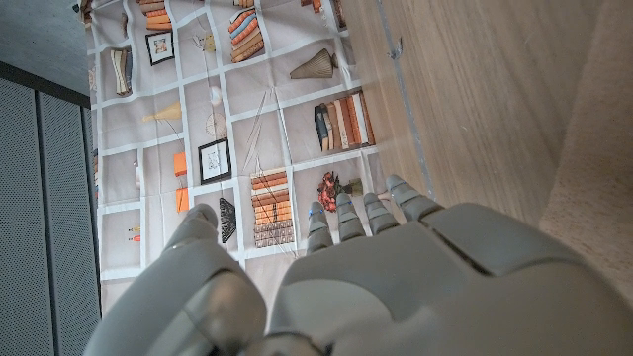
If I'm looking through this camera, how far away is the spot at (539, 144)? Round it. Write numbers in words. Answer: Twelve centimetres.
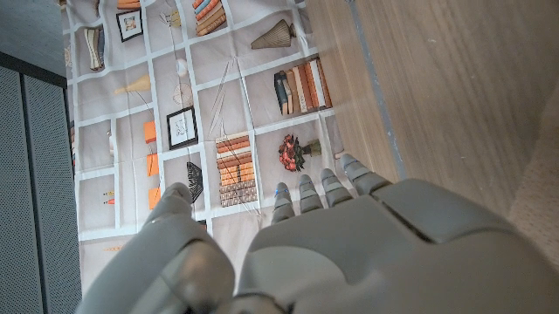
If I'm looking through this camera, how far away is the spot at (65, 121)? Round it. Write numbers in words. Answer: One hundred twenty-six centimetres.
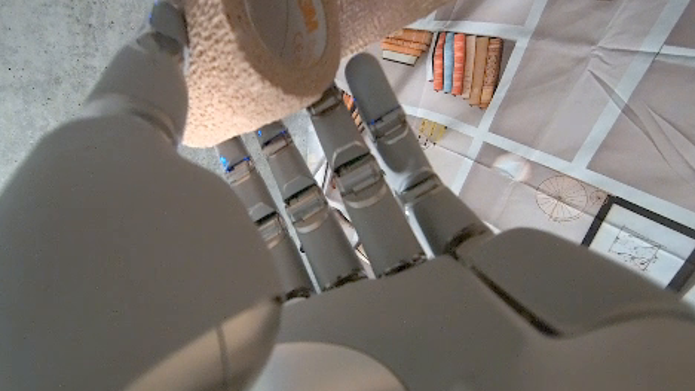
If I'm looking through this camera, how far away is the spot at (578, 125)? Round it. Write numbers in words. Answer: Fifty-five centimetres.
